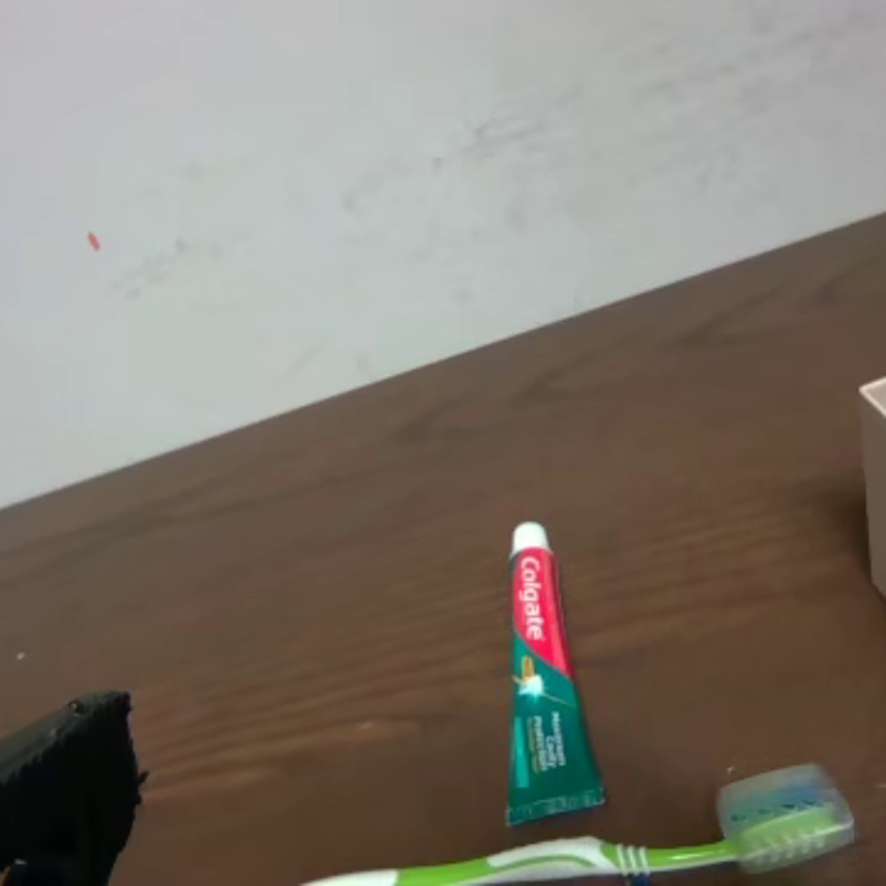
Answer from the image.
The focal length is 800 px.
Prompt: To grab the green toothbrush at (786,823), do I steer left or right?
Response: Right, as far as I can tell.

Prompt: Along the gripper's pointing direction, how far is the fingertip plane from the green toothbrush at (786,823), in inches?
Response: Still 3.6 in.

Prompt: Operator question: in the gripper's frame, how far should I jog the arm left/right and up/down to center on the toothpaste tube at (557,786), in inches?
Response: Move the gripper 0.8 in right and 6.1 in down.

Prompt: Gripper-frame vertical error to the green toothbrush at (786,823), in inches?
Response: Go 5.2 in down.

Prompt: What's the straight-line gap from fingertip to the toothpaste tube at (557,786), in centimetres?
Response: I estimate 19.9 cm.

